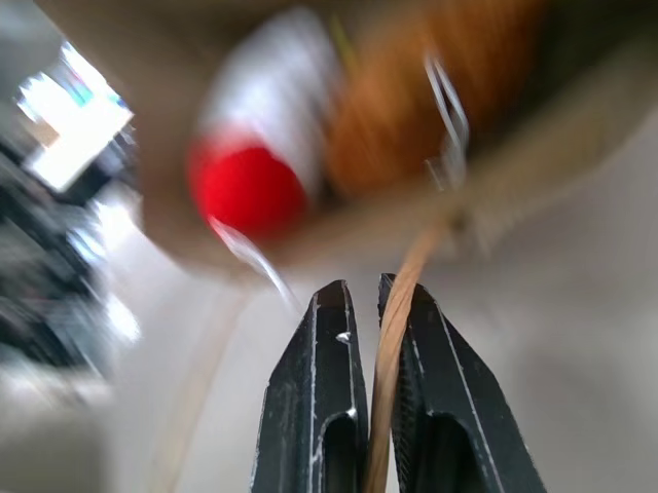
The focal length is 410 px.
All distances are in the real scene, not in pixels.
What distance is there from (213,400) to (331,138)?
0.15 metres

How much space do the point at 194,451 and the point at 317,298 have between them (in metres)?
0.16

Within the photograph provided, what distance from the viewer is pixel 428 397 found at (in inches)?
2.34

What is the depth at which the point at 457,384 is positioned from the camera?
62 millimetres

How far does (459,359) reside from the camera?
0.07m

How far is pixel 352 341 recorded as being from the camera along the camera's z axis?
68 mm

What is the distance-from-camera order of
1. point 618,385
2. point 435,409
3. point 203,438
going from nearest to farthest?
1. point 435,409
2. point 618,385
3. point 203,438

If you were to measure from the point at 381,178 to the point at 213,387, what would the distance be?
0.490 ft

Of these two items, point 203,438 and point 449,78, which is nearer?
point 449,78

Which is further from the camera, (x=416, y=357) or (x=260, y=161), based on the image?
(x=260, y=161)

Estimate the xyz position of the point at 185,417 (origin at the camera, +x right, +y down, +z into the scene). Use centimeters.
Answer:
(-7.4, 9.2, 21.7)

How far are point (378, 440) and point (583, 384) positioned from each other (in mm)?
77

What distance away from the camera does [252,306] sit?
0.23 meters

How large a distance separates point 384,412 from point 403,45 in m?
0.11

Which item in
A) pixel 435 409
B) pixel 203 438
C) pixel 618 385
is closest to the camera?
pixel 435 409

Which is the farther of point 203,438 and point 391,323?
point 203,438

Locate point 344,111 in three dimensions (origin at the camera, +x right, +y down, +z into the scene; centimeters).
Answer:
(0.7, -4.6, 13.9)

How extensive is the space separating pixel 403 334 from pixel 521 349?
75 mm

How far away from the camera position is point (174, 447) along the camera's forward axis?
0.21 meters

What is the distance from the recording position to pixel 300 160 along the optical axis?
0.473ft

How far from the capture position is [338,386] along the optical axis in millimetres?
60

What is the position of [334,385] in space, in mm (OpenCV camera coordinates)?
(2, 21, 60)

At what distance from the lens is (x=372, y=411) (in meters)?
0.07
